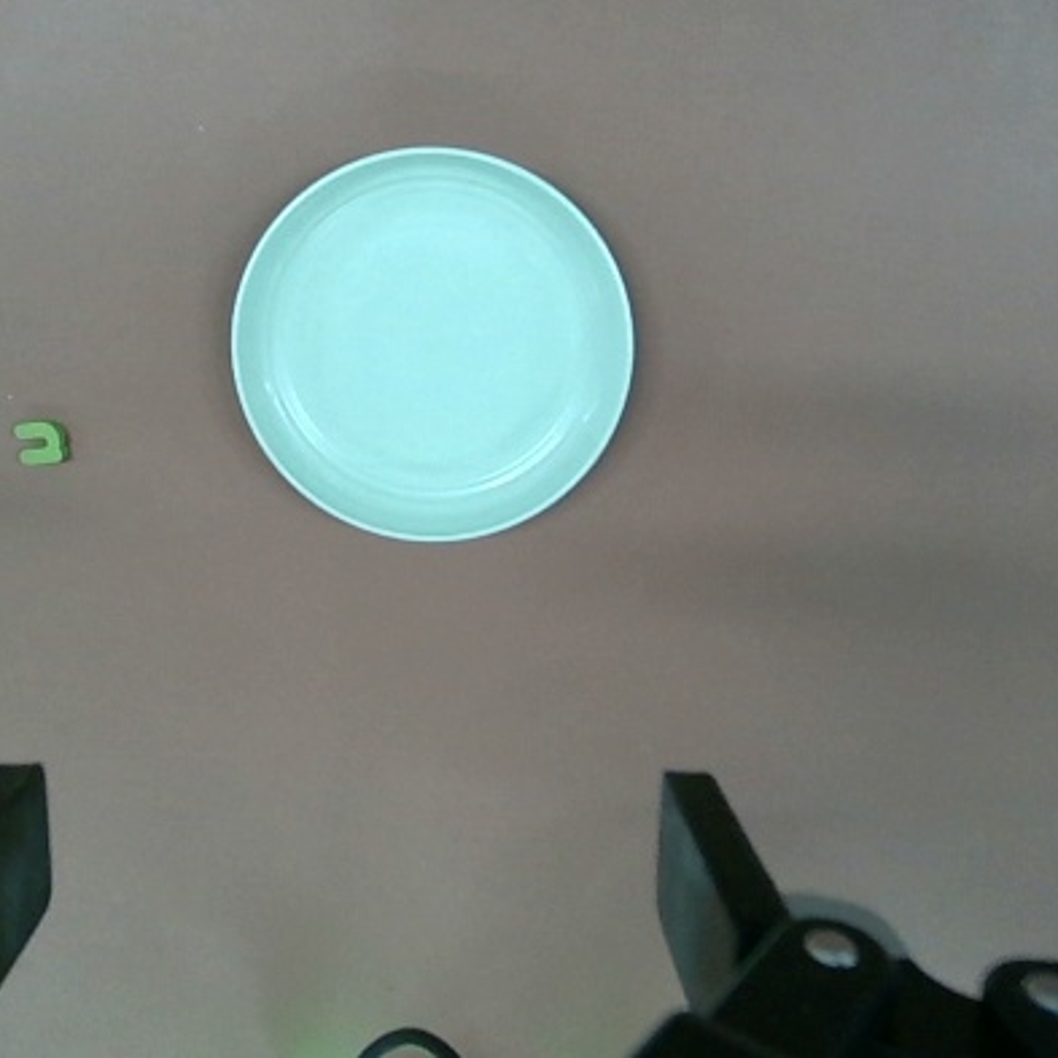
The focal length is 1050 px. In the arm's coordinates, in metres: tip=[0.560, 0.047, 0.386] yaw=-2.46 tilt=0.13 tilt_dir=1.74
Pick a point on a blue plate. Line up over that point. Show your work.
Blue plate: pixel (434, 329)
Going straight down, the gripper lands at: (452, 360)
Gap right in the image ≈ -0.009 m
Gap up in the image ≈ 0.016 m
Image right, in the arm's axes = (cos(yaw), sin(yaw)) = (cos(-2.46), sin(-2.46)) = (-0.777, -0.630)
Image up, in the arm's axes = (-sin(yaw), cos(yaw)) = (0.630, -0.777)
Move = gap right * image right + gap up * image up = -0.009 * (-0.777, -0.630) + 0.016 * (0.630, -0.777) = (0.017, -0.007) m
Goal = tip + move = (0.560, 0.047) + (0.017, -0.007) = (0.577, 0.040) m
Distance to move = sqrt(0.017^2 + (-0.007)^2) = 0.018 m
Lined up already (within 0.02 m)? 0.018 < 0.02, so yes
